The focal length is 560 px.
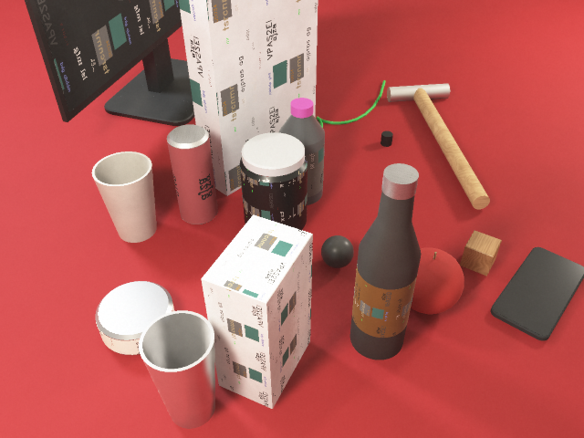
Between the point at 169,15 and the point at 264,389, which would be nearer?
the point at 264,389

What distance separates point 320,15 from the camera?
52.78 inches

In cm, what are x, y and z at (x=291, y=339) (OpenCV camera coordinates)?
(0.0, 12.1, 56.4)

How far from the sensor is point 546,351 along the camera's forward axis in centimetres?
62.3

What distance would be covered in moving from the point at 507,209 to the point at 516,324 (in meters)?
0.217

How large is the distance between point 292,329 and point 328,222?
0.849 ft

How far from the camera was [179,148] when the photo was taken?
0.697 m

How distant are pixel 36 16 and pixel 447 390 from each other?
2.146 feet

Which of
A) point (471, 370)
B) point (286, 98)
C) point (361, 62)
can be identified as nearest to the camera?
point (471, 370)

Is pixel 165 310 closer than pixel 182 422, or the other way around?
pixel 182 422

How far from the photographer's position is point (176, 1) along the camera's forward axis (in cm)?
101.4

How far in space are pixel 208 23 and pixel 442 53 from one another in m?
0.679

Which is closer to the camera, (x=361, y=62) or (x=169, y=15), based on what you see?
(x=169, y=15)

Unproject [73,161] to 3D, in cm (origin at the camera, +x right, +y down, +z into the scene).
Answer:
(-34.9, -9.1, 90.0)

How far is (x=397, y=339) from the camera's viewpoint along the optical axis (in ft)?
1.971

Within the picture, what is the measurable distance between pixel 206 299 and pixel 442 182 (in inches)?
18.99

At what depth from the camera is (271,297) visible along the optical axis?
47.1cm

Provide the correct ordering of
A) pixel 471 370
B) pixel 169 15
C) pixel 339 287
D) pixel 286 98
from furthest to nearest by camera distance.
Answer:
pixel 169 15, pixel 286 98, pixel 339 287, pixel 471 370

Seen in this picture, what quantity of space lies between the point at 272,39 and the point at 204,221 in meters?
0.260

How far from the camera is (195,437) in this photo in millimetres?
551

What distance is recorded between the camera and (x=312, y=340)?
0.636 m

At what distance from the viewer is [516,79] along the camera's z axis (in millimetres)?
1095

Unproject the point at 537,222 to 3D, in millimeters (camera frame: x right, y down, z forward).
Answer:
(342, 4, 784)
